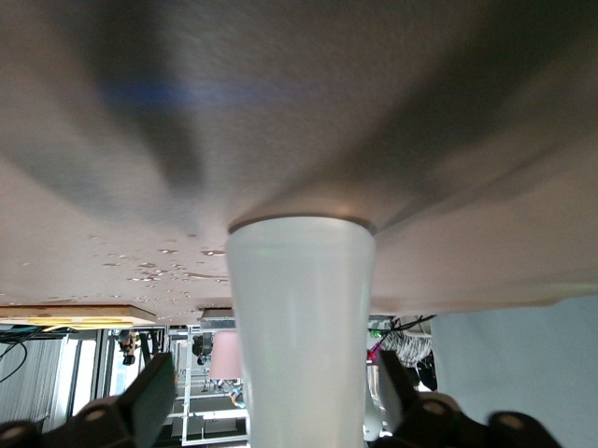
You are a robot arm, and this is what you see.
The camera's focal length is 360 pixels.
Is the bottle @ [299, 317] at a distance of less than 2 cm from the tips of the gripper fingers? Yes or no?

no

